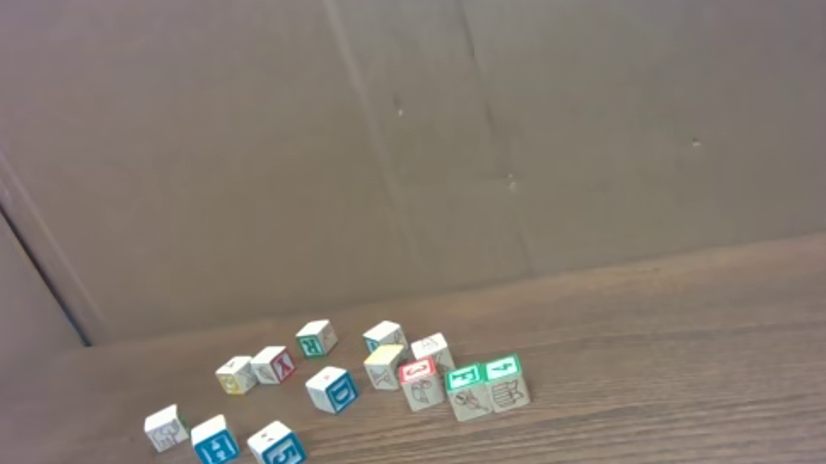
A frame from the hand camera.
> Is the breadth of the whitish cube at (331, 389) smaller than 60 millimetres? (Y/N)
Y.
> How far does the camera sit from the pale cube at (418, 377)? Answer in millimetres. Just the number.
463
> Estimate how far from the lens the blue-edged cube at (275, 444) is. Answer in millimetres. Just the number.
440
